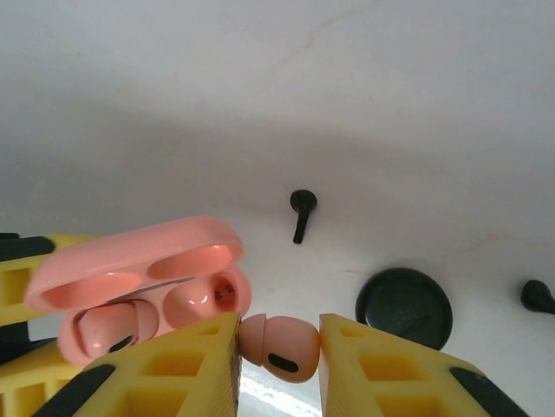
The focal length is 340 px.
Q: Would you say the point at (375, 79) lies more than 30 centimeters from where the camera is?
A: nope
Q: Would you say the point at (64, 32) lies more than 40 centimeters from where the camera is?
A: nope
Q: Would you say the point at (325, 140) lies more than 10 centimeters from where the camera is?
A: yep
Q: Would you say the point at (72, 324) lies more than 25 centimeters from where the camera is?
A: nope
